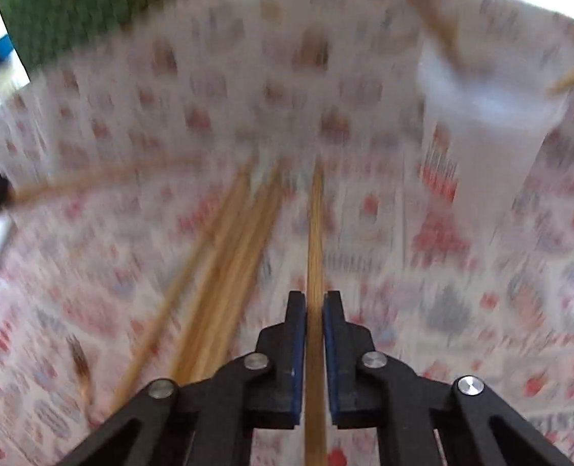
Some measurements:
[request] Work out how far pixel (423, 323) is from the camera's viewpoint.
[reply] That's 15.4 cm.
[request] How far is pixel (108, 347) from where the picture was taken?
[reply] Its depth is about 17.7 cm.
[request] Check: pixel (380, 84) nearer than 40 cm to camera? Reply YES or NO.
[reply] YES
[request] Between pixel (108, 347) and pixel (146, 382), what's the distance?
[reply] 4.2 cm or so.
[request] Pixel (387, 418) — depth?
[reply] Depth: 5.5 cm.
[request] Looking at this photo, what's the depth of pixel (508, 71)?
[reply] The camera is 15.6 cm from pixel (508, 71).
